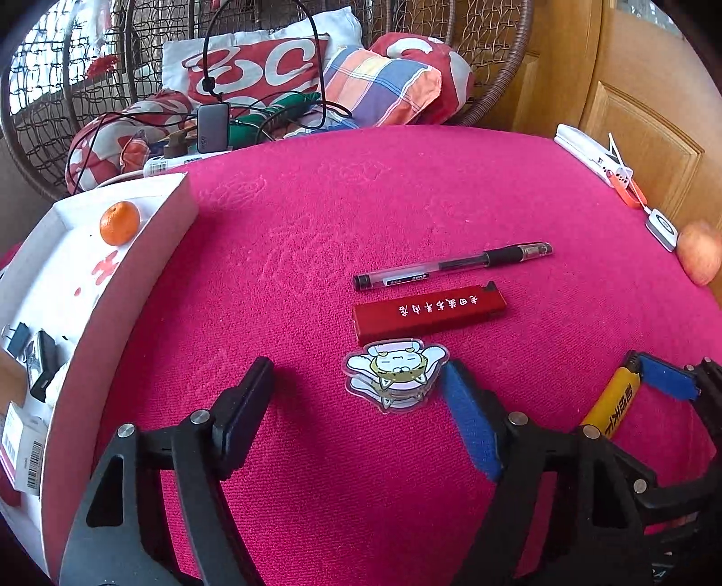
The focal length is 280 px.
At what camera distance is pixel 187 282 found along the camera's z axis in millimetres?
151

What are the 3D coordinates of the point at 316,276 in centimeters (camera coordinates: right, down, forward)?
(-2.3, -1.0, 15.4)

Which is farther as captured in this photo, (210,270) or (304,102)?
(304,102)

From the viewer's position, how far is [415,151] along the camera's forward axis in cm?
25.6

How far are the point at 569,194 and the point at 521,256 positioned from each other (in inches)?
6.67

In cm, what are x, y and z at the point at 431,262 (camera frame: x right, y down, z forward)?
(4.3, -1.8, 15.5)

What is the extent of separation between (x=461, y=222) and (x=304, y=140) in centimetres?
20.2

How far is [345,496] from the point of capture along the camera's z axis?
8.8 centimetres

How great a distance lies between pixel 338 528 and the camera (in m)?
0.079

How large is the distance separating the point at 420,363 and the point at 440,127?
0.327 meters

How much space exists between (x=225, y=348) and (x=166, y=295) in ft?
0.206

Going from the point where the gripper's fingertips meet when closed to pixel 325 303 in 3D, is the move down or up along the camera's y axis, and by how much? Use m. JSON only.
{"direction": "up", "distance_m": 0.030}

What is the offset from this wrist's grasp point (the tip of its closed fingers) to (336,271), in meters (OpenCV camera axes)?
(-0.012, -0.048, 0.026)

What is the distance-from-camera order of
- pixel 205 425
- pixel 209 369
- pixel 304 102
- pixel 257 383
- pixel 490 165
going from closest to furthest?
1. pixel 205 425
2. pixel 257 383
3. pixel 209 369
4. pixel 490 165
5. pixel 304 102

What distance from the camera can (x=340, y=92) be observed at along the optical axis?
1.292ft

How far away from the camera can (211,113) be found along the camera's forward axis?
24.8 cm

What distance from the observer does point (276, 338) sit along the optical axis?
13.1 centimetres

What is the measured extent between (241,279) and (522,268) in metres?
0.176

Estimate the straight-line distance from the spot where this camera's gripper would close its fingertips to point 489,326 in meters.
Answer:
0.072

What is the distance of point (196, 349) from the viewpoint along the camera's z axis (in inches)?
4.89

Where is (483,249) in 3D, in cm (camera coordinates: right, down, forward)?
(8.3, -3.0, 16.9)

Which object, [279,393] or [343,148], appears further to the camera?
[343,148]

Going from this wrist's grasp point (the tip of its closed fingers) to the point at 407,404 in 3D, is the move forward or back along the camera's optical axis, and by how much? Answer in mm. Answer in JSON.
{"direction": "back", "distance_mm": 24}

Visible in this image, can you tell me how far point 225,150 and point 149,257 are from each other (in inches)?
8.77

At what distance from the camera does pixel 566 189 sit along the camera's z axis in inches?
9.20

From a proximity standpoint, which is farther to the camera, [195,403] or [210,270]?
[210,270]

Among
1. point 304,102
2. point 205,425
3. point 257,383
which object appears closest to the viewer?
point 205,425
